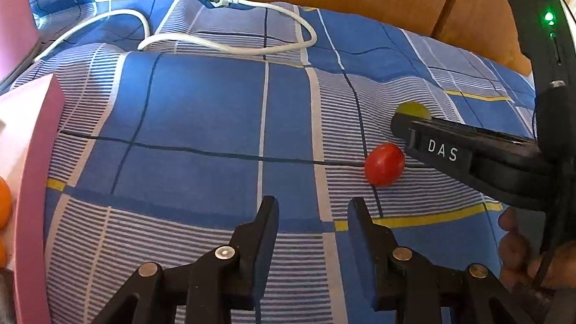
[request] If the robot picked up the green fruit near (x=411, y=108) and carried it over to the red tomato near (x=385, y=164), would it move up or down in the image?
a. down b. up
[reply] a.
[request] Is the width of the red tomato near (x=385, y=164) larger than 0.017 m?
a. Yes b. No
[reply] a.
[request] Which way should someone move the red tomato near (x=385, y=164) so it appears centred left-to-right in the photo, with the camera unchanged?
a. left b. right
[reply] a.
